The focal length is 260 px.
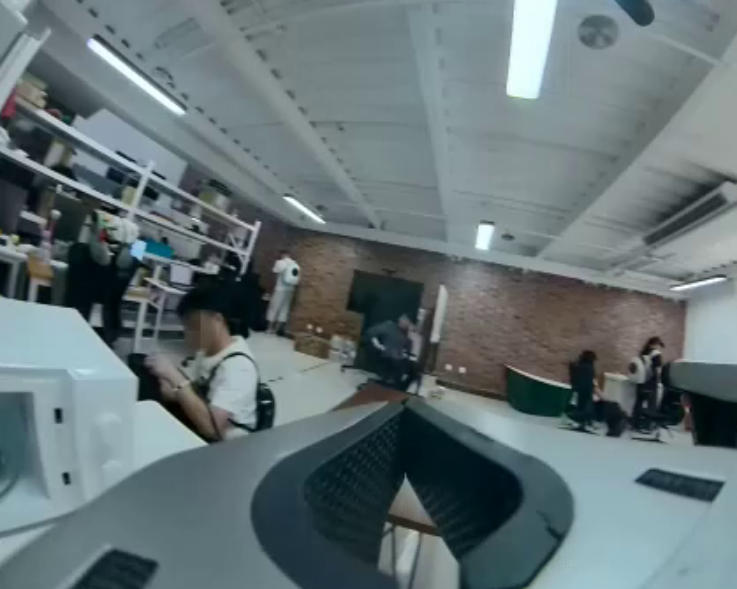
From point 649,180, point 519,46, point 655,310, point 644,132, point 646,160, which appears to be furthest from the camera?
point 655,310

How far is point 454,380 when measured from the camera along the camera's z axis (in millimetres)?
4718

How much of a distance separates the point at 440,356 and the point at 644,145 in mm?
4373

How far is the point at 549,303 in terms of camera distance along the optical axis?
428.3 cm

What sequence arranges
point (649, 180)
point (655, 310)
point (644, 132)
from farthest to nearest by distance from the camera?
point (655, 310)
point (649, 180)
point (644, 132)

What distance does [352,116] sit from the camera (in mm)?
2322

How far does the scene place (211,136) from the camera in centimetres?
314.0

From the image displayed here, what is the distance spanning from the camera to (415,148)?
256.3 cm

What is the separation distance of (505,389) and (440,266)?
266.6 cm

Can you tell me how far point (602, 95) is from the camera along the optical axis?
1.070 meters

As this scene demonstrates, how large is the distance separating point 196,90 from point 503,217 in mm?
4387

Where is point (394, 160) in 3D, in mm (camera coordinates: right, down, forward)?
(287, -1615, 2959)

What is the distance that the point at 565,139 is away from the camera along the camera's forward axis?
1.624m

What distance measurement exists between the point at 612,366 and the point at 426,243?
447.0cm

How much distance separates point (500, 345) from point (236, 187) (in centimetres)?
548.6

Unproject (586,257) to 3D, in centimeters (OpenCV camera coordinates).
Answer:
(387.2, -58.4, 377.1)

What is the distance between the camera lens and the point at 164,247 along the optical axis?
302.4cm

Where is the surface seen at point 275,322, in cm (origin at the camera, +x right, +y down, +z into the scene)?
(-207.2, 64.0, 593.0)

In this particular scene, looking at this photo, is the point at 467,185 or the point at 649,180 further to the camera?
the point at 467,185

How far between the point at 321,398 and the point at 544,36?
13.074ft

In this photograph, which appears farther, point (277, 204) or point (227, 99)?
point (277, 204)

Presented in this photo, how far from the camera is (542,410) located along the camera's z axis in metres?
3.839

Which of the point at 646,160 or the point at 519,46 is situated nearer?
the point at 519,46
